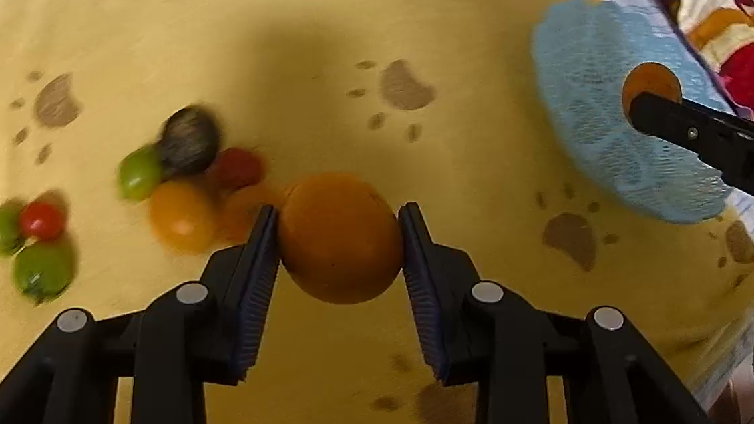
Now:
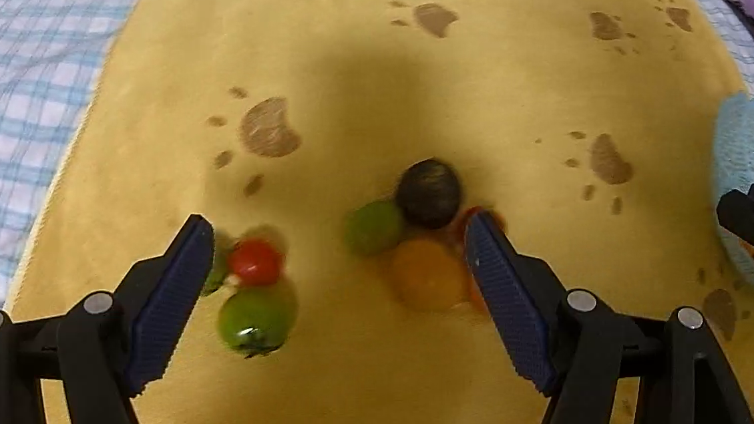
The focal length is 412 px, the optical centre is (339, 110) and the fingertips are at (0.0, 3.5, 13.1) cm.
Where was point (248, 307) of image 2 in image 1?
[31, 259]
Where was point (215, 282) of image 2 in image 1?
[10, 241]
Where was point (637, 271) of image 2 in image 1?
[442, 200]
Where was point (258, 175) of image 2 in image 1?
[47, 144]
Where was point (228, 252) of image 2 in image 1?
[18, 215]
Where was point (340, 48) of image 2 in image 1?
[123, 19]
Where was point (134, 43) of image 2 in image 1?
out of view
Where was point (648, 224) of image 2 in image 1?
[455, 148]
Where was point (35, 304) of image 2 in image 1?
out of view
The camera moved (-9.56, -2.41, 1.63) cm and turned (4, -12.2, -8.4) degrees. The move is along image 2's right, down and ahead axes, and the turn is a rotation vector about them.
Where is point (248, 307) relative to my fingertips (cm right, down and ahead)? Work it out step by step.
In image 1: (31, 259)
Lens distortion: too large to triangulate
Estimated depth ≈ 17.2 cm
Right of the camera ≈ -4.3 cm
Down from the camera ≈ 9.2 cm
From the fingertips = (right, down, depth) - fingertips = (-4.3, 9.2, 17.2) - (0.0, 3.5, 13.1) = (-4.3, 5.7, 4.1) cm
Between the fingers? no
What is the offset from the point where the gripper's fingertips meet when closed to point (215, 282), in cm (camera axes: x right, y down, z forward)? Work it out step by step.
In image 1: (10, 241)
Lens distortion: too large to triangulate
Estimated depth ≈ 19.0 cm
Right of the camera ≈ -6.3 cm
Down from the camera ≈ 8.7 cm
From the fingertips = (right, down, depth) - fingertips = (-6.3, 8.7, 19.0) - (0.0, 3.5, 13.1) = (-6.3, 5.2, 5.9) cm
Between the fingers? no
